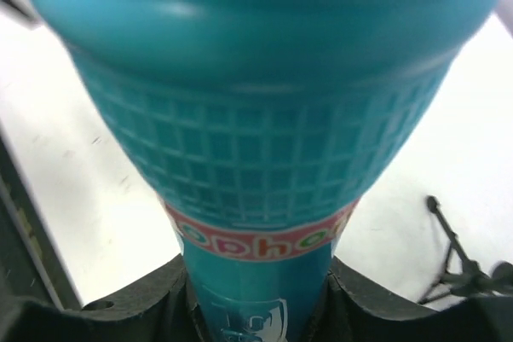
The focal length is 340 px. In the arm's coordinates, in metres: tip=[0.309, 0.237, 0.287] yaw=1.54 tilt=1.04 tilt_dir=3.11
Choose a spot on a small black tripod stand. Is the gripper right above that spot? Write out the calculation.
Small black tripod stand: at (471, 281)
Spot straight below the gripper: (257, 245)
Gap right in the image ≈ 0.221 m
Gap up in the image ≈ -0.027 m
Image right, in the arm's axes = (cos(yaw), sin(yaw)) = (cos(1.54), sin(1.54)) = (0.031, 1.000)
Image up, in the arm's axes = (-sin(yaw), cos(yaw)) = (-1.000, 0.031)
Move = gap right · image right + gap up · image up = 0.221 · (0.031, 1.000) + (-0.027) · (-1.000, 0.031) = (0.034, 0.220) m
Target = tip + move = (0.309, 0.237) + (0.034, 0.220) = (0.343, 0.457) m
Length of the move = √(0.034² + 0.220²) = 0.223 m
Lined up (within 0.02 m)? 0.223 ≥ 0.02, so no
